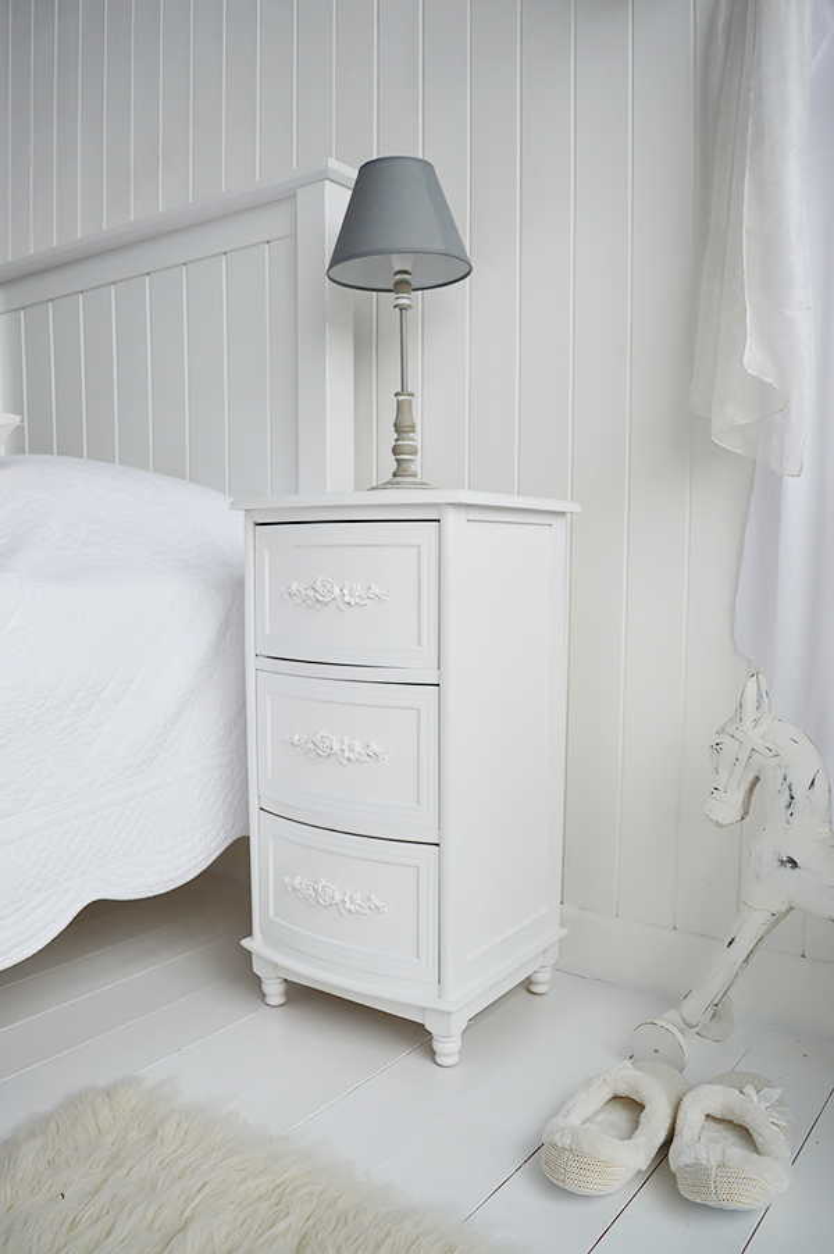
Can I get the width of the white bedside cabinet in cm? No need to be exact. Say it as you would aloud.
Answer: Thirty-six centimetres.
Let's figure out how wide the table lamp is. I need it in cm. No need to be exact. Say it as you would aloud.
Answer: Seventeen centimetres.
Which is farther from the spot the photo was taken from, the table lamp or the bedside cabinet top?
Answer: The table lamp.
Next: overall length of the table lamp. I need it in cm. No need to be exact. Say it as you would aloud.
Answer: Forty-one centimetres.
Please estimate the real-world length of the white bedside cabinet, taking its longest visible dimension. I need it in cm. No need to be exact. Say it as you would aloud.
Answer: Sixty-six centimetres.
